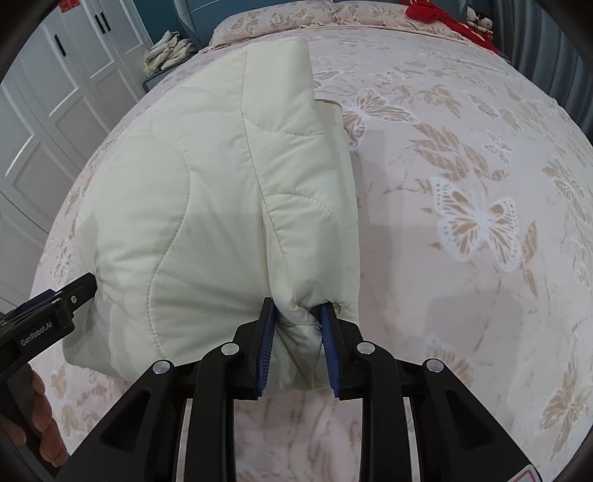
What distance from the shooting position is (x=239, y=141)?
0.364 feet

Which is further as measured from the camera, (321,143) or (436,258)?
(436,258)

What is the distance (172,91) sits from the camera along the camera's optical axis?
0.131 metres

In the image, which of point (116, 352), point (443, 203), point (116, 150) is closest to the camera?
point (116, 352)

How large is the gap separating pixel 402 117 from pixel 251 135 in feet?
0.786

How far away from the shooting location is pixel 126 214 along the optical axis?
0.336ft

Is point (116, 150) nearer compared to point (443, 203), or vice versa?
point (116, 150)

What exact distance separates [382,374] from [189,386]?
0.206ft

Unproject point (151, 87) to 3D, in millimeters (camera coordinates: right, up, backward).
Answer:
(-1086, 1205, -1122)

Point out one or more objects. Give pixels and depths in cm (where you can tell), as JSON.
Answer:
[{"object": "quilt", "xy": [204, 204], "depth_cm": 10.5}, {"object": "grey curtain", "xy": [556, 48]}]

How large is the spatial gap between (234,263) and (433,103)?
0.368 m

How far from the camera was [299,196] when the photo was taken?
0.107 m

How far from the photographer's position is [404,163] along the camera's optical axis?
20.7 cm

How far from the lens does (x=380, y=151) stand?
0.722 ft

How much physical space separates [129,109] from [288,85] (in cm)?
172.8

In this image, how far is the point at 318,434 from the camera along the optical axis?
11.6 centimetres

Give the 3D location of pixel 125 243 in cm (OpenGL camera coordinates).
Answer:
(-9.4, 0.4, -10.0)

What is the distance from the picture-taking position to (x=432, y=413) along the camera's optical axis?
4.4cm
